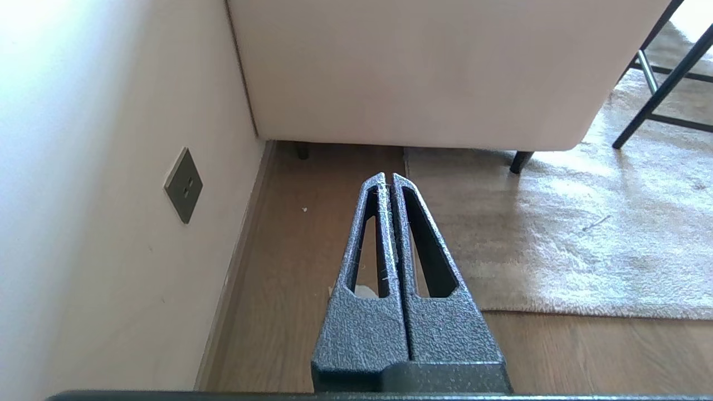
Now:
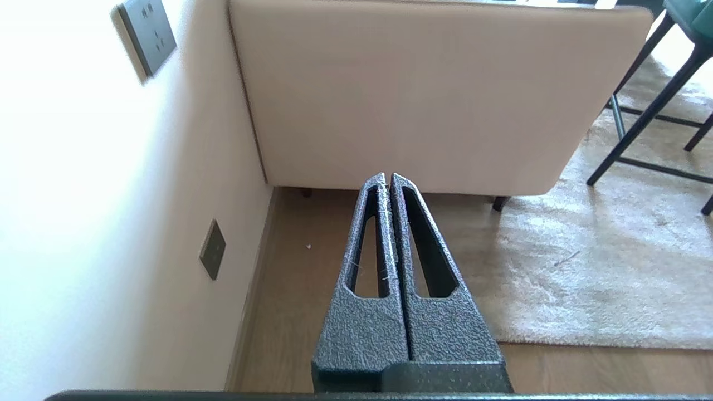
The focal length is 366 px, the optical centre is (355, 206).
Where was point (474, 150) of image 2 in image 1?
[494, 90]
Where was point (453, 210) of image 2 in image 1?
[467, 172]
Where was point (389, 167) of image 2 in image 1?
[396, 113]
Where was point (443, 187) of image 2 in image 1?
[457, 142]
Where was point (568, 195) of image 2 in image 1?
[593, 158]
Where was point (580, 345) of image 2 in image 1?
[618, 315]
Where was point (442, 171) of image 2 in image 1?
[457, 119]
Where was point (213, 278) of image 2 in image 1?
[184, 221]
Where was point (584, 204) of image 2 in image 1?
[611, 167]
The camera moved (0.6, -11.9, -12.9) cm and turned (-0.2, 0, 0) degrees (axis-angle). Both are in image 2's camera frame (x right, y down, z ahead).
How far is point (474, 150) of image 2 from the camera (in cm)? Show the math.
Same point in image 1: (494, 90)
Lens distortion: small
Corrected for the turn = (494, 90) rotated by (0.2, 0, 0) degrees = (494, 89)
Disparity in y = 89 - 150 = -61 px
Pixels from centre = 89 - 206 = -117 px
Depth = (focal length * move down - pixels from centre * move ahead) / disparity = (366 * (-11.9) - (-117) * (-12.9)) / (-61) = (-4355.4 - 1509.3) / (-61) = -5864.7 / (-61) = 96.1 cm
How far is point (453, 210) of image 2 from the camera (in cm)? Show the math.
Same point in image 1: (467, 172)
Lens distortion: small
Corrected for the turn = (467, 172) rotated by (0.2, 0, 0) degrees = (467, 171)
Disparity in y = 171 - 210 = -39 px
Pixels from centre = 171 - 206 = -35 px
Depth = (focal length * move down - pixels from centre * move ahead) / disparity = (366 * (-11.9) - (-35) * (-12.9)) / (-39) = (-4355.4 - 451.5) / (-39) = -4806.9 / (-39) = 123.3 cm
